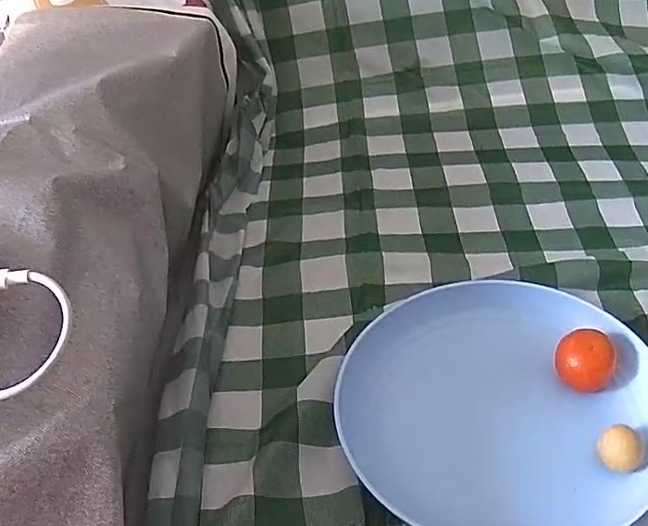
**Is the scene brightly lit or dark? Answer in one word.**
Bright

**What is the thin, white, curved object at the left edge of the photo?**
A white cable

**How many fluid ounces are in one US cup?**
There are 8 fluid ounces in one US cup.

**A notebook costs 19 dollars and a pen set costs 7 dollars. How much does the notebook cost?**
The notebook costs 19 dollars.

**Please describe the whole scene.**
A light blue plate holding a round orange-red item and a smaller beige ball sits on a green and white checked cloth. To the left is a large grey-brown covered surface with a white cable lying on it.

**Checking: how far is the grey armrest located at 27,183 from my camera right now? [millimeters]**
357

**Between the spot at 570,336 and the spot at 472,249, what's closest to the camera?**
spot at 570,336

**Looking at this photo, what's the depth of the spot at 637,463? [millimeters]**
334

